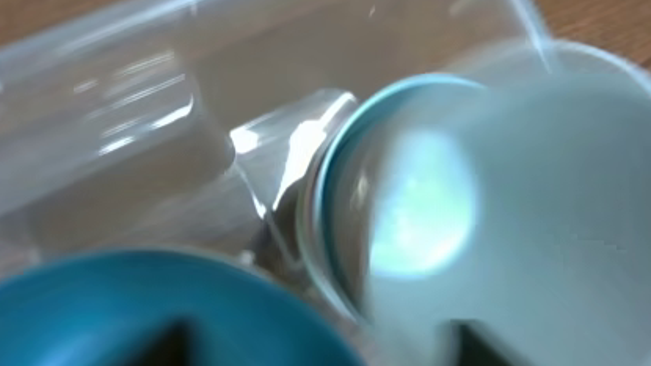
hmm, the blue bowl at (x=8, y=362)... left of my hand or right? left
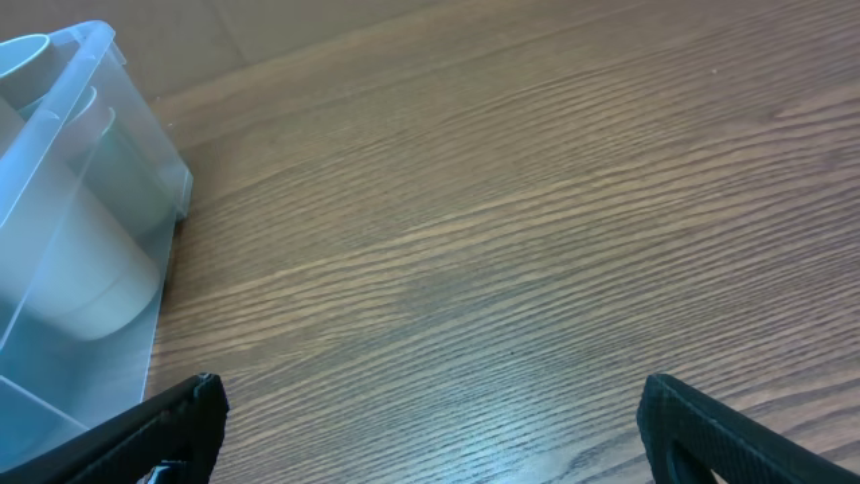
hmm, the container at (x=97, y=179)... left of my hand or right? left
